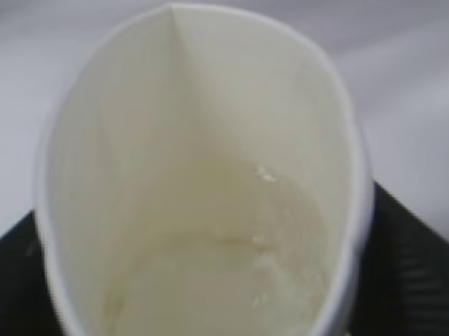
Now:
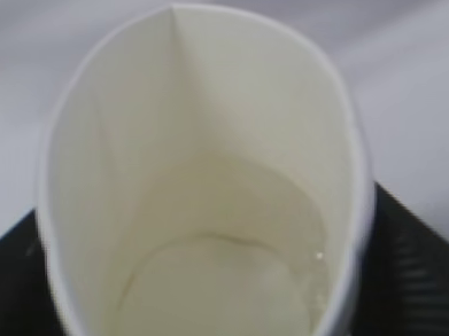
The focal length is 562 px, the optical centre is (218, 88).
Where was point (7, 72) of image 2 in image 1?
[60, 40]
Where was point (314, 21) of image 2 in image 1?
[375, 10]
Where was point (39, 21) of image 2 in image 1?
out of view
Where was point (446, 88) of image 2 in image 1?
out of view
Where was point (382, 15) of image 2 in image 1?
out of view
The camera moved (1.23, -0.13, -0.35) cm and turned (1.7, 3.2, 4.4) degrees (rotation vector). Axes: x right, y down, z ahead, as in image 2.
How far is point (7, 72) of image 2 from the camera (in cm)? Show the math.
Match in image 1: (60, 40)
Lens distortion: small
Corrected for the turn = (60, 40) rotated by (-1.7, -3.2, -4.4) degrees = (23, 70)
Disparity in x = 23 - 7 = 16 px
Pixels from centre = 23 - 218 = -195 px
Depth = (focal length * move right - pixels from centre * move ahead) / disparity = (562 * 1.23 - (-195) * (-0.35)) / 16 = (691.26 - 68.25) / 16 = 623.01 / 16 = 38.9 cm
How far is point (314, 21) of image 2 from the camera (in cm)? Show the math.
Match in image 1: (375, 10)
Lens distortion: small
Corrected for the turn = (375, 10) rotated by (-1.7, -3.2, -4.4) degrees = (335, 17)
Disparity in x = 335 - 314 = 21 px
Pixels from centre = 335 - 218 = 117 px
Depth = (focal length * move right - pixels from centre * move ahead) / disparity = (562 * 1.23 - 117 * (-0.35)) / 21 = (691.26 - (-40.95)) / 21 = 732.21 / 21 = 34.9 cm
